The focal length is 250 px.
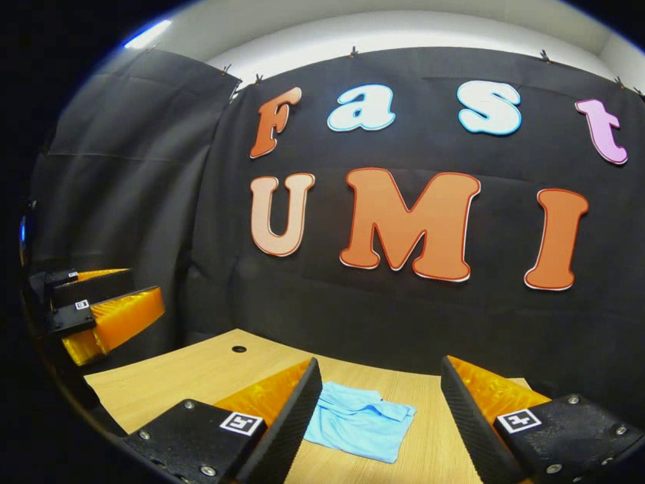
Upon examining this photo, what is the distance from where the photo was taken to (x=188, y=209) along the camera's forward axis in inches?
25.98

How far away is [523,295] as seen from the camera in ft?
0.995

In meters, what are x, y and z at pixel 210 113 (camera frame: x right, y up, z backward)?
(-0.410, 0.487, -0.667)

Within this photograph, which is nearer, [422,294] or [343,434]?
[343,434]

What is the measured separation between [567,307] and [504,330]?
136mm

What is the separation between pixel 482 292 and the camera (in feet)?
1.118

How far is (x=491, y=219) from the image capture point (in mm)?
331

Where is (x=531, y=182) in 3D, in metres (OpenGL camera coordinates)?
(0.342, 0.126, -0.293)

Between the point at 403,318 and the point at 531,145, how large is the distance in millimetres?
444

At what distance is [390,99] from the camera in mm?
410

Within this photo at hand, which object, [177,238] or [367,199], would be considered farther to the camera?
[177,238]

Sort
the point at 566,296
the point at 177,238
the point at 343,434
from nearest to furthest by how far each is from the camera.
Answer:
the point at 343,434 < the point at 566,296 < the point at 177,238

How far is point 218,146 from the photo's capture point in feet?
2.177

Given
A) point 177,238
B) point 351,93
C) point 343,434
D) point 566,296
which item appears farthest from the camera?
point 177,238

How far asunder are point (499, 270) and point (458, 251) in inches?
3.24

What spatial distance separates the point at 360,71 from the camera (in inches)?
17.68

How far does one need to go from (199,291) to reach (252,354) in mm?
293

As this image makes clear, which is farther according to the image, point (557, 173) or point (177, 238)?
point (177, 238)

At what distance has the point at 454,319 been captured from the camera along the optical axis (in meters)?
0.369

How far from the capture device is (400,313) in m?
0.415

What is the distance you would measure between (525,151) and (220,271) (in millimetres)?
780

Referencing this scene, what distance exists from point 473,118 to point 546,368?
59.6cm

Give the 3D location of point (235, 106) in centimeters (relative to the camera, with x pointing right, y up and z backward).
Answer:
(-32.1, 51.1, -67.3)
